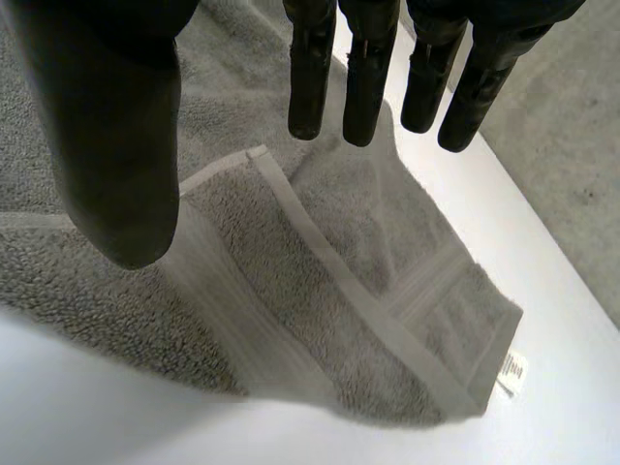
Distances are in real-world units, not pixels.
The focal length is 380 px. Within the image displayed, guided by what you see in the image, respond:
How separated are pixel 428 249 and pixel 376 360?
0.140 m

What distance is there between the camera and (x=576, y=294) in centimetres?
53.3

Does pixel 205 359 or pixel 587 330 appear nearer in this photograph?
pixel 205 359

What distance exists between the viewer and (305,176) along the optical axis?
0.289m

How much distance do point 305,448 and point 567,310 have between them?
17.16 inches

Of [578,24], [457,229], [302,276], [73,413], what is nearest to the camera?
[73,413]

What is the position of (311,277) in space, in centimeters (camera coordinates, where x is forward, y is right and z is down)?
(24.3, 0.3, 3.1)

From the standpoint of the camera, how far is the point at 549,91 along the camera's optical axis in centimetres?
60.5

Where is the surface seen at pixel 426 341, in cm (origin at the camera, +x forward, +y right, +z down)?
(27.5, 8.7, 8.1)

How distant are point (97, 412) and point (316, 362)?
0.109 m

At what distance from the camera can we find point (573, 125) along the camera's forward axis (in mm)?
583

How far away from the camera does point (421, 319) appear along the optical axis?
285mm

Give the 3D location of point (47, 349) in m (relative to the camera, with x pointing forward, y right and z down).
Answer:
(0.153, -0.104, 0.048)

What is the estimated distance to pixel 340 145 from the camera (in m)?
0.333

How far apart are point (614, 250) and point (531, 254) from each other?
0.160 metres

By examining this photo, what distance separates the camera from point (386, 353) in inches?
9.72

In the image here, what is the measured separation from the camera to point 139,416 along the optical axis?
15.9cm

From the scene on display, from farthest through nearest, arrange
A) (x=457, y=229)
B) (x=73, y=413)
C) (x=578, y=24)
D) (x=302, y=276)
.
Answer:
1. (x=578, y=24)
2. (x=457, y=229)
3. (x=302, y=276)
4. (x=73, y=413)

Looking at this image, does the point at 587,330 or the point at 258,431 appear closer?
the point at 258,431

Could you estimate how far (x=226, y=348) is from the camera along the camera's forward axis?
0.626 feet

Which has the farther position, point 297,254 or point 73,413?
point 297,254

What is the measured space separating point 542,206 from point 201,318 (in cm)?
62.1

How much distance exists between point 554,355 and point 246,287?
34.7 cm
